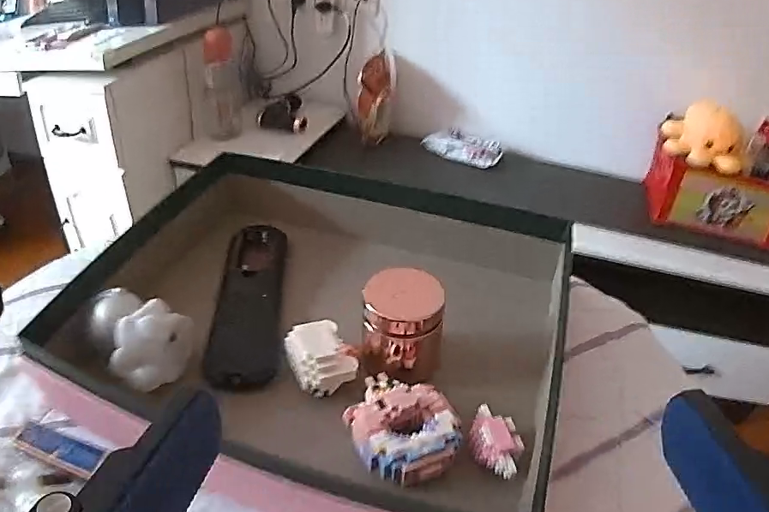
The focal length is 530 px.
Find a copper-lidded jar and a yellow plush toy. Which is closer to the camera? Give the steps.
Copper-lidded jar: at (402, 301), depth ≈ 27.8 cm
Yellow plush toy: at (706, 135), depth ≈ 99.2 cm
Compare the depths: 27.8 < 99.2
Closer to the camera: copper-lidded jar
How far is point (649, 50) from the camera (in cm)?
110.9
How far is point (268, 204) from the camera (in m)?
0.410
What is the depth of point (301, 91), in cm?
134.9
